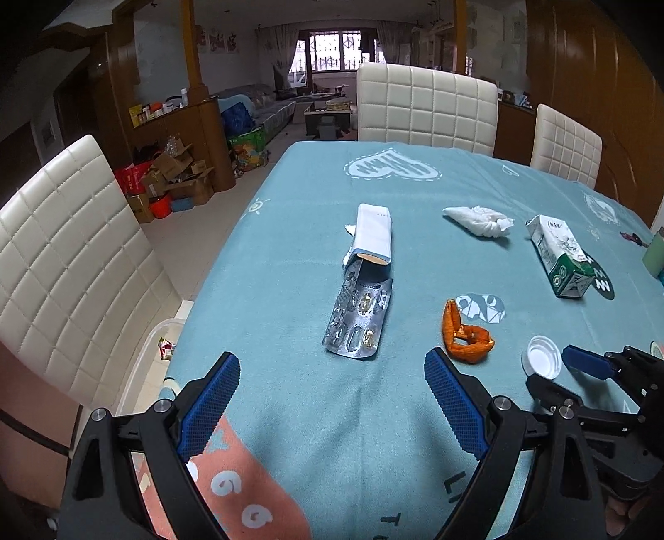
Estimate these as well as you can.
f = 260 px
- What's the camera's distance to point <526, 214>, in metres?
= 0.30
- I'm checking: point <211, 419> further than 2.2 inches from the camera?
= yep
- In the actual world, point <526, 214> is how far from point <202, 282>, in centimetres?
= 144
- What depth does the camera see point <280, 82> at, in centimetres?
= 418
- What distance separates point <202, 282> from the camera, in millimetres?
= 1302
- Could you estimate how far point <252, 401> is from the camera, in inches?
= 6
